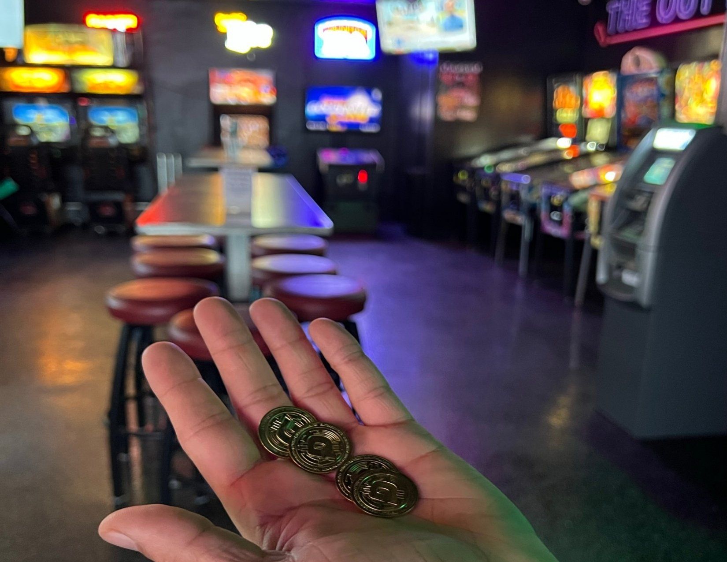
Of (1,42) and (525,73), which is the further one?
(525,73)

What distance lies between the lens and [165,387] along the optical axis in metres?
0.98

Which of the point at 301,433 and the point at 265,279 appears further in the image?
the point at 265,279

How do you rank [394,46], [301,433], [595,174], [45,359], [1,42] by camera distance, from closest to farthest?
[301,433]
[1,42]
[45,359]
[595,174]
[394,46]

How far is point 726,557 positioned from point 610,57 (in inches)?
222

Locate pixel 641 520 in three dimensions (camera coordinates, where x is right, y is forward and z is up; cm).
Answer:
(97, 219, -84)

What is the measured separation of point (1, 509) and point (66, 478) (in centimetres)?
25

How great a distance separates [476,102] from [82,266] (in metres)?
4.56

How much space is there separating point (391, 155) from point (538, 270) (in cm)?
308

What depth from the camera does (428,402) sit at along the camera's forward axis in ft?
10.3

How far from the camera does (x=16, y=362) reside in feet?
11.5

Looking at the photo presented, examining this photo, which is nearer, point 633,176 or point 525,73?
point 633,176

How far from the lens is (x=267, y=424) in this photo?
1.05m

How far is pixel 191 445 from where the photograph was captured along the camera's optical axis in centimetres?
96

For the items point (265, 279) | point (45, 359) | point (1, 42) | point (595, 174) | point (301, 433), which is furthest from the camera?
point (595, 174)

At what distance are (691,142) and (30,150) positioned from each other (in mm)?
6762

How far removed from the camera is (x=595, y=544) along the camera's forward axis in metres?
2.06

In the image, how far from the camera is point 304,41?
25.9 feet

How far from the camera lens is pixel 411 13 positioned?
6586 millimetres

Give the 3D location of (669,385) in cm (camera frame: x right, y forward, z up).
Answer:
(134, 274, -46)

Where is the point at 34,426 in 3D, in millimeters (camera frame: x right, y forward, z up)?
(-1468, 2789, -646)

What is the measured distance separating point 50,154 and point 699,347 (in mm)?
7051

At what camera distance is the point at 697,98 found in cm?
462
